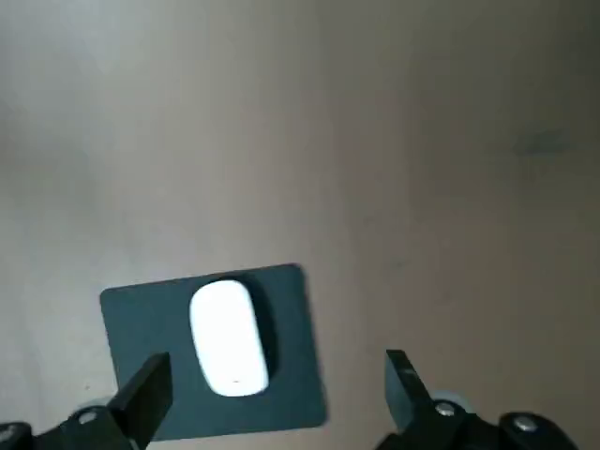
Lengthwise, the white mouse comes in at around 11.1 centimeters.
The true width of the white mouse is 6.2 centimeters.
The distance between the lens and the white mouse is 33.5 centimeters.
